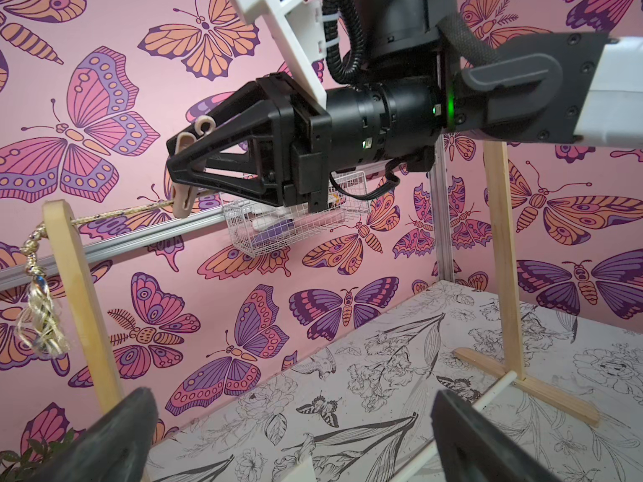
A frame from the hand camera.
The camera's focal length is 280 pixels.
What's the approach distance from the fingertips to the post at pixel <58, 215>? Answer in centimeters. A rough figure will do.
About 11 centimeters.
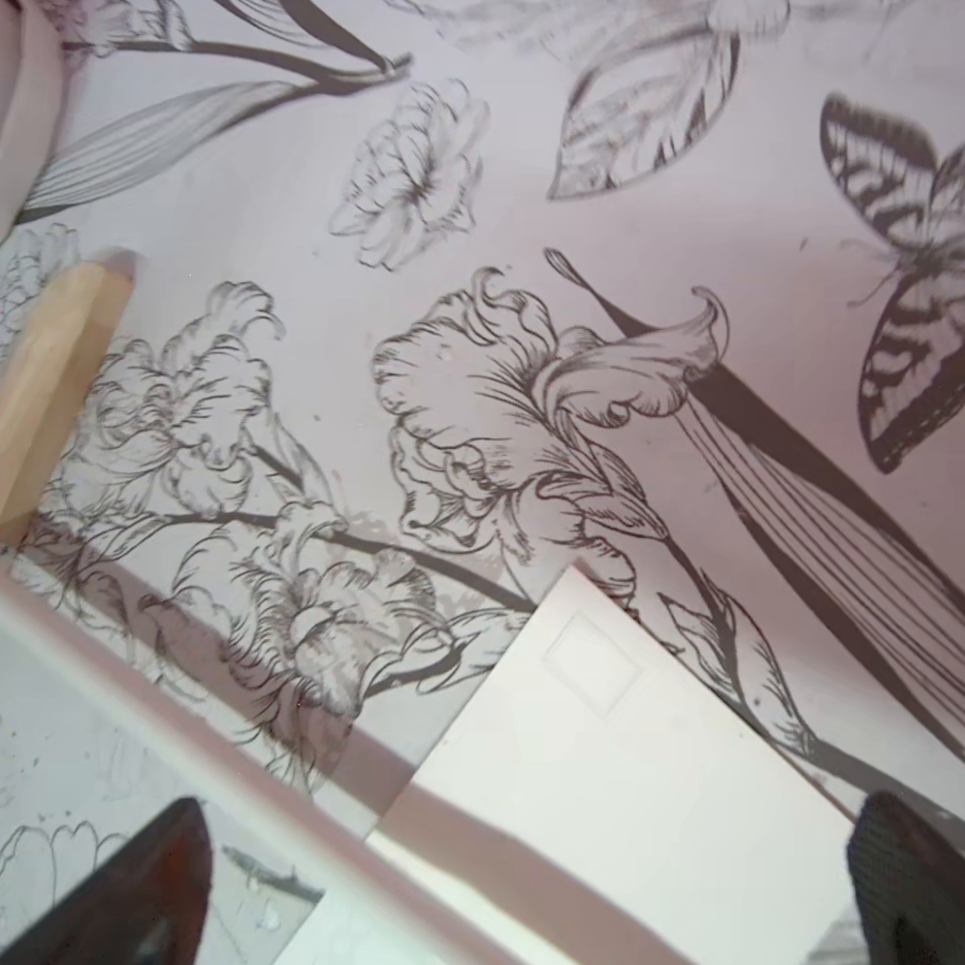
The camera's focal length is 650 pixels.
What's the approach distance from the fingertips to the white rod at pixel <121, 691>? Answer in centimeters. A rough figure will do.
About 8 centimeters.
